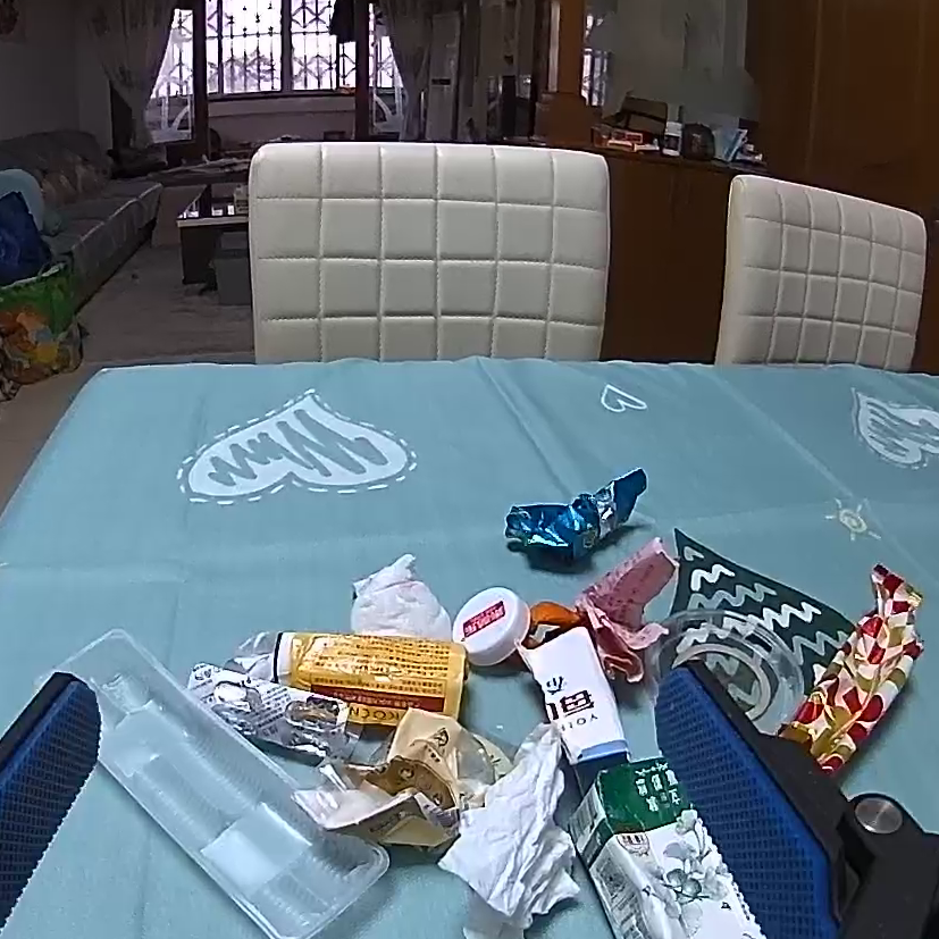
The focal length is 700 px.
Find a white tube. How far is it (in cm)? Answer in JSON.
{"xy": [577, 704], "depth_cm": 27.1}
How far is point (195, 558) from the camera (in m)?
0.402
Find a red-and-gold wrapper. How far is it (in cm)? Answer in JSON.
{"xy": [861, 670], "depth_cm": 28.6}
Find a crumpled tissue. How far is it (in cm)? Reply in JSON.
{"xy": [514, 840], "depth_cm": 20.4}
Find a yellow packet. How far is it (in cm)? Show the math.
Pixel: (378, 670)
Opposite edges: (278, 677), (464, 685)
Apparent span = sqrt((464 - 278)**2 + (685 - 677)**2) = 186 px
Real span ~ 8.2 cm
Depth = focal length * real span / apparent span = 700 * 8.2 / 186 = 30.9 cm
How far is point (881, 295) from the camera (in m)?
0.804
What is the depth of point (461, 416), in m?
0.563
